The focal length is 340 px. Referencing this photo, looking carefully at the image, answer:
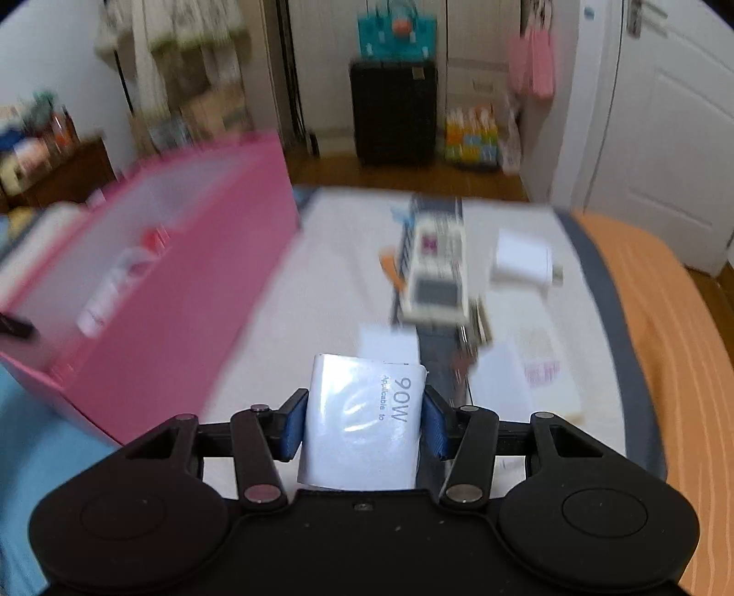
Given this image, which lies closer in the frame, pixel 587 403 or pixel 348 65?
pixel 587 403

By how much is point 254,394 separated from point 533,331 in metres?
0.21

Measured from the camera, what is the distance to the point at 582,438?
0.234 feet

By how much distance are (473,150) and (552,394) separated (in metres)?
1.54

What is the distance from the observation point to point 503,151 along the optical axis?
1.39 meters

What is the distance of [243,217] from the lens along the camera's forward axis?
25.2cm

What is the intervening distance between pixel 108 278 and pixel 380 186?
3.991 ft

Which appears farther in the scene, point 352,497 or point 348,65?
point 348,65

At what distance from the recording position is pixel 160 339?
176mm

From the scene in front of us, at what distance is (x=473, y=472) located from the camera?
6.3 cm

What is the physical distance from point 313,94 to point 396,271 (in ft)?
4.96

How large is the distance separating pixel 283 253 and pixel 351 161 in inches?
55.15

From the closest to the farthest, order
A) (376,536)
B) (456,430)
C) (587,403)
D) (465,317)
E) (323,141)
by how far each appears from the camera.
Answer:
(376,536), (456,430), (587,403), (465,317), (323,141)

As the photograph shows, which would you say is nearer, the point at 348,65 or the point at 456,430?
the point at 456,430

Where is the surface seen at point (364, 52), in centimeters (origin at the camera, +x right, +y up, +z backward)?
(0.6, 109.0, -107.3)

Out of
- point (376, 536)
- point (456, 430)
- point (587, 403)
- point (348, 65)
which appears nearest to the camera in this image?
point (376, 536)

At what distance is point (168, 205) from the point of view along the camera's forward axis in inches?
14.58

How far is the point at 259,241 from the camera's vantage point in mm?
283

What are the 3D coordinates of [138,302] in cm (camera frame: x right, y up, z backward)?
(-12.1, 1.1, -15.7)

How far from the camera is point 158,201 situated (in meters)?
0.37

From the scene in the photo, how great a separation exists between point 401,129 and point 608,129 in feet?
2.79

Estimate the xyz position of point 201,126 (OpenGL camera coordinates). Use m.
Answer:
(-0.727, 0.884, -1.238)

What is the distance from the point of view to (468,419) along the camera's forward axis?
3.69 inches
